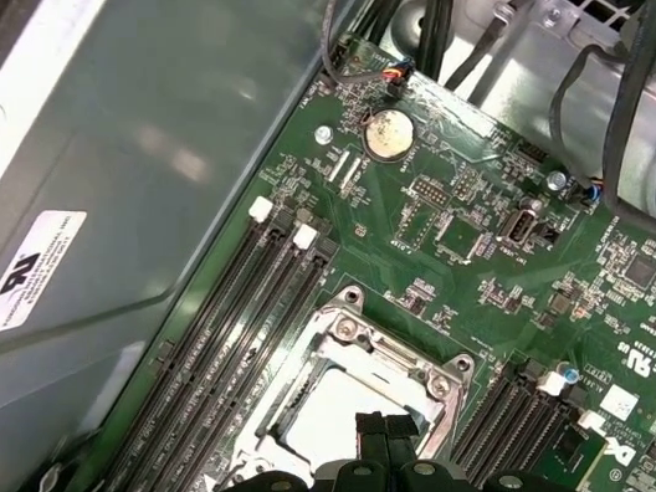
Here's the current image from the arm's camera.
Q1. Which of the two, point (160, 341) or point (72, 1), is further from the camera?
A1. point (160, 341)

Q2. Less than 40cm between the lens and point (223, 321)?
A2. yes

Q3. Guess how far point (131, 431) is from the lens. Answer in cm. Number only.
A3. 21.7

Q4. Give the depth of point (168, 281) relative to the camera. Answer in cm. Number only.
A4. 19.7

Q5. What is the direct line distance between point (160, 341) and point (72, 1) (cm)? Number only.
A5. 17.4

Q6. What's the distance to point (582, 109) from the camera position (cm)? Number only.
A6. 21.5

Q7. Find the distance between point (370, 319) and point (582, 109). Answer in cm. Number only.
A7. 13.5

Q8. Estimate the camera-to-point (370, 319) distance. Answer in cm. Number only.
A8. 20.9

